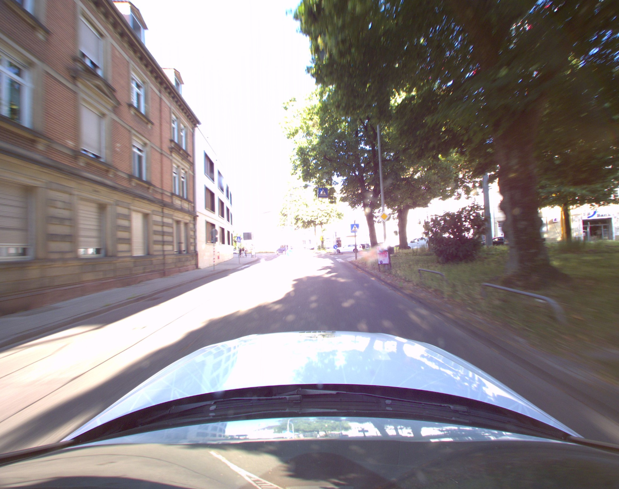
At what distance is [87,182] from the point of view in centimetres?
854

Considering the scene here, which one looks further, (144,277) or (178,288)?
(144,277)

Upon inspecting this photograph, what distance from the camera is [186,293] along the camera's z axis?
8.58m

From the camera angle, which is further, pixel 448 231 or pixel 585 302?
pixel 448 231

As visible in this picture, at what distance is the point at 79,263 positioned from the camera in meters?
8.10

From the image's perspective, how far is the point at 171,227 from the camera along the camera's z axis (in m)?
14.3

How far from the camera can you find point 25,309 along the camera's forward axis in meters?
6.36

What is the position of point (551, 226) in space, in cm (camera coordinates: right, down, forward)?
(3618, -242, 3532)

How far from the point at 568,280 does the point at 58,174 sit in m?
14.2

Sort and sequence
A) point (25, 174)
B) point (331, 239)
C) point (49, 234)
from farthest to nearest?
point (331, 239)
point (49, 234)
point (25, 174)

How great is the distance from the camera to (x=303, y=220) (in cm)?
4989

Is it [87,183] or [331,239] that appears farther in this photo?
[331,239]

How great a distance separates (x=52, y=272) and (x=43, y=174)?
9.72 ft

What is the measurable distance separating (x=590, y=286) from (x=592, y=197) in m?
15.2

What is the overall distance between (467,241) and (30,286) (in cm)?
1514

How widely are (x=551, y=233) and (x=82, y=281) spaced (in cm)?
5205

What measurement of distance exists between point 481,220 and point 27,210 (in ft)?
52.9

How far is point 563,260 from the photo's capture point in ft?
23.2

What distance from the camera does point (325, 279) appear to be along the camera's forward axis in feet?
33.7

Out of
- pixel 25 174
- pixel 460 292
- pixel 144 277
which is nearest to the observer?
pixel 460 292

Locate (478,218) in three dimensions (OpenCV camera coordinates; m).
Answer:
(6.76, -1.01, 9.48)

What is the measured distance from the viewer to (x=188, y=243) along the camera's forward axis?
54.5ft

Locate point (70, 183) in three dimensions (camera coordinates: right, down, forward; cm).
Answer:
(-832, -202, 790)
